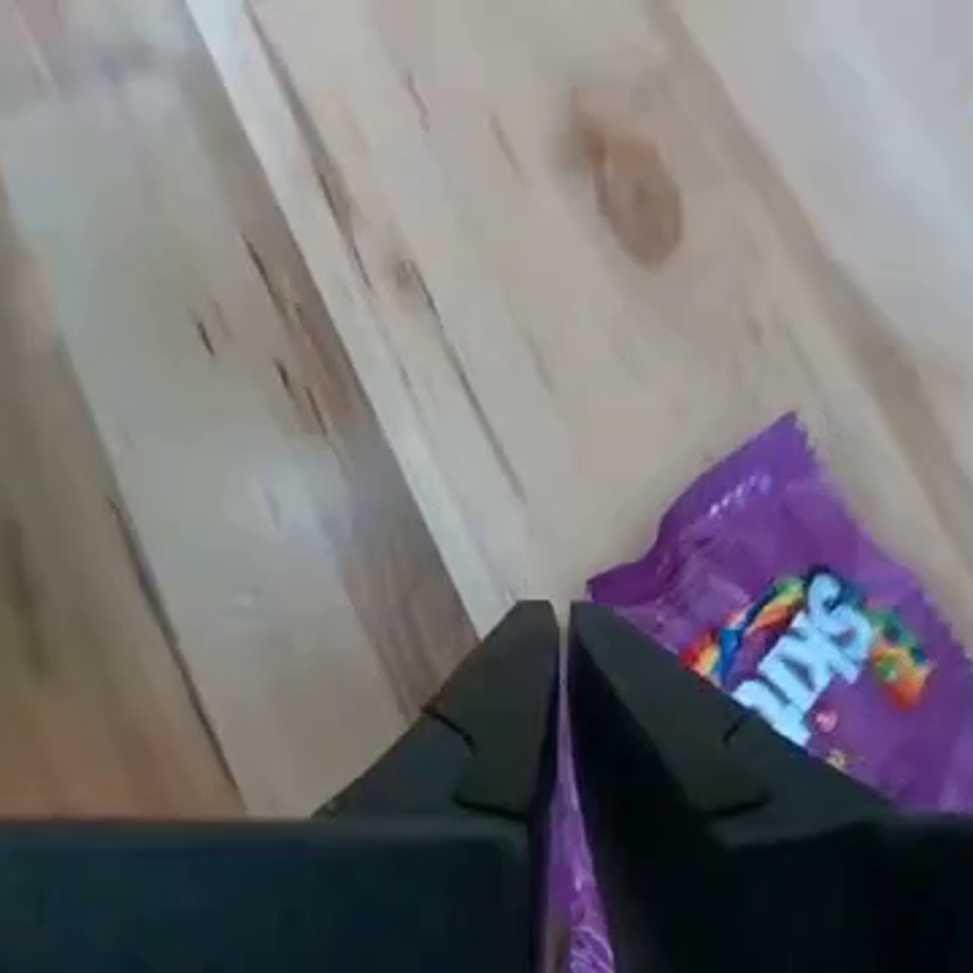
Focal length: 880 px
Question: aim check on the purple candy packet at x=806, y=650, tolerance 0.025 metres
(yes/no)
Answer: No.

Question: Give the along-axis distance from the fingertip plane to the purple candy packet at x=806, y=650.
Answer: Looks like 2.9 centimetres.

